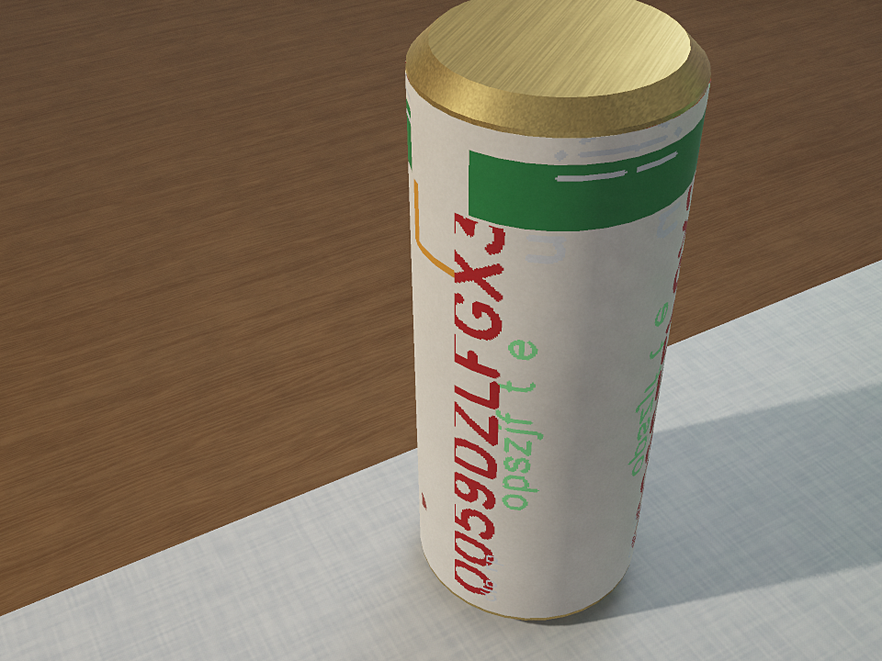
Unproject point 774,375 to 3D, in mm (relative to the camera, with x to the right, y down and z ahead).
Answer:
(99, 14, 316)

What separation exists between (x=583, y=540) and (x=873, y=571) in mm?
82

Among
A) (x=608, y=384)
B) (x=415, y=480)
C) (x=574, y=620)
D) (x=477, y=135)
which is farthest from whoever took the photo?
(x=415, y=480)

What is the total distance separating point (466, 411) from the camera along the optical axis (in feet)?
0.69

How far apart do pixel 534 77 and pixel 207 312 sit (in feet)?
5.56

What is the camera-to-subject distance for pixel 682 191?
0.18m

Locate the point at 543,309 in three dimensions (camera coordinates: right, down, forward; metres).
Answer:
(0.018, -0.004, 0.188)

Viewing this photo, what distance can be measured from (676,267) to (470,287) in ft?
0.13

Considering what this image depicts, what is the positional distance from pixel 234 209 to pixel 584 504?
191.4 cm

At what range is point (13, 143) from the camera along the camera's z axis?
2278 mm

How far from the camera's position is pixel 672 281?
200 millimetres

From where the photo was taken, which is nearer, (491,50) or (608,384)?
(491,50)

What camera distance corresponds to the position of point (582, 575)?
0.24 m

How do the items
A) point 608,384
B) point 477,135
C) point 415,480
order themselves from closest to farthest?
point 477,135 → point 608,384 → point 415,480

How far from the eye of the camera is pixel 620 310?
191 millimetres

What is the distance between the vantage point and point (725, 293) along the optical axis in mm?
1845

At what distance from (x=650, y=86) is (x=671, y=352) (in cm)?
16.6

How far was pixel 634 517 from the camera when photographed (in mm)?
242

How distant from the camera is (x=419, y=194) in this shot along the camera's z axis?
7.52 inches

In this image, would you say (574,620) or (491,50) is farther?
(574,620)

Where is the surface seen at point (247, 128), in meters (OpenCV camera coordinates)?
(-0.423, -0.443, 2.323)

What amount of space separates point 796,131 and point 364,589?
7.322ft
